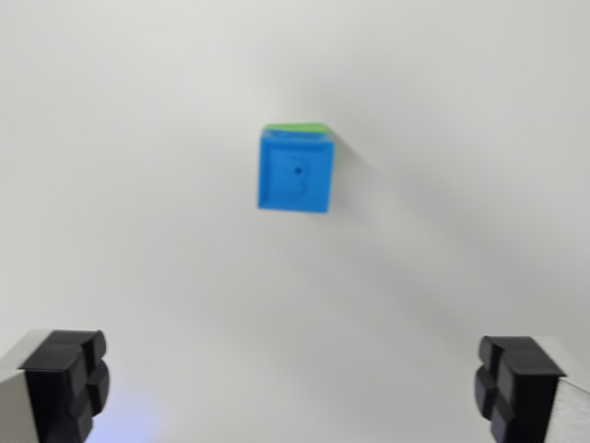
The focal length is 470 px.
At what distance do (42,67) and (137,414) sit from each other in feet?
1.21

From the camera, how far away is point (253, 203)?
0.45 meters

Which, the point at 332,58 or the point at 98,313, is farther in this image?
the point at 98,313

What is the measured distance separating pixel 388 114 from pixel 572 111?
6.62 inches

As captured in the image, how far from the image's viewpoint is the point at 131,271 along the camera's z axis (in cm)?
47.2

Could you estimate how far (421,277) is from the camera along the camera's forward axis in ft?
1.56

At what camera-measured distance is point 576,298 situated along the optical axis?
48.3 cm

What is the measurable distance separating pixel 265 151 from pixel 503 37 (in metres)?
0.24

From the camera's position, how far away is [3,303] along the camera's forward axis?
18.83 inches

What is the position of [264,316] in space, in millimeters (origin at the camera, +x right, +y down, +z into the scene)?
(-40, 97, 487)

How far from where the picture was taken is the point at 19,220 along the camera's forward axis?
0.46 m

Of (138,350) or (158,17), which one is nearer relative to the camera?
(158,17)

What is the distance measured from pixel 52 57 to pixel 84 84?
34mm

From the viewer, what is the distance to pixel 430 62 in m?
0.42

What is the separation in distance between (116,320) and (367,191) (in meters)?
0.29

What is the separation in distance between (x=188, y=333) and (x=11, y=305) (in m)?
0.18

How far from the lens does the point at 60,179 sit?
44.5 centimetres

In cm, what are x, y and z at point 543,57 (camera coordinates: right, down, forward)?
(21.3, -14.7, 41.7)

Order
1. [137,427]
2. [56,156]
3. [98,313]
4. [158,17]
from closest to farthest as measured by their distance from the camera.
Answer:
1. [158,17]
2. [56,156]
3. [98,313]
4. [137,427]

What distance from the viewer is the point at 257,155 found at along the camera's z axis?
1.445 feet

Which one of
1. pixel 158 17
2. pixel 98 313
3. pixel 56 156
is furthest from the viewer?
pixel 98 313

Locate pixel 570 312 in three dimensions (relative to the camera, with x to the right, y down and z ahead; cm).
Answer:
(27.7, 9.2, 48.7)

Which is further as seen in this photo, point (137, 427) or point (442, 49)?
point (137, 427)
